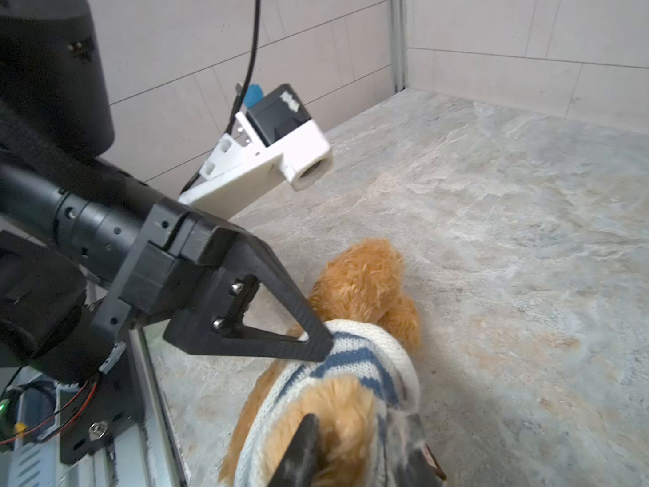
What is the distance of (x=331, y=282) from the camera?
0.216 metres

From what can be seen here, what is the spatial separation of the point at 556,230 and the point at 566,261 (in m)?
0.046

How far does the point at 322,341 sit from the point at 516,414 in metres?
0.178

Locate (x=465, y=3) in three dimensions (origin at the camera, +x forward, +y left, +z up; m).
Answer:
(0.586, -0.277, 0.433)

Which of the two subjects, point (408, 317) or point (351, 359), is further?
point (408, 317)

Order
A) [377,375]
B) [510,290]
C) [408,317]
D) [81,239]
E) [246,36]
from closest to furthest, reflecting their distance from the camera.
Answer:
[377,375] → [81,239] → [408,317] → [510,290] → [246,36]

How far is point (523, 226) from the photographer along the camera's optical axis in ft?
1.159

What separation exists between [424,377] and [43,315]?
1.093 ft

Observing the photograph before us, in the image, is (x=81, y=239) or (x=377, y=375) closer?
(x=377, y=375)

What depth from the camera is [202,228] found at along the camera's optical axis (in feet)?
0.471

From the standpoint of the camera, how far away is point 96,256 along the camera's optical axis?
0.553 feet

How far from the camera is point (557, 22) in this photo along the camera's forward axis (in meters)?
0.479

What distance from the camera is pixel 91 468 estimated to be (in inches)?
10.88

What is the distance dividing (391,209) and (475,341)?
0.216 m

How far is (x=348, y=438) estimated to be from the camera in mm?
84

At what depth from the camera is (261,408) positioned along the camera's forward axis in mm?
153

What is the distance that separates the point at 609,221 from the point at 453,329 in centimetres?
23.7

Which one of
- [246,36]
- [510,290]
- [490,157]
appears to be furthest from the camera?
[246,36]

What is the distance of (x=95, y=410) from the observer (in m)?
0.307

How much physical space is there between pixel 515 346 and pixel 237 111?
0.287m

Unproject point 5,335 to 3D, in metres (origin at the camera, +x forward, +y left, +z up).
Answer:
(0.253, 0.249, -0.067)

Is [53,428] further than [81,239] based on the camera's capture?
Yes

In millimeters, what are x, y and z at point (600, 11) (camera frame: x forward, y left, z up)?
(433, -410, 320)
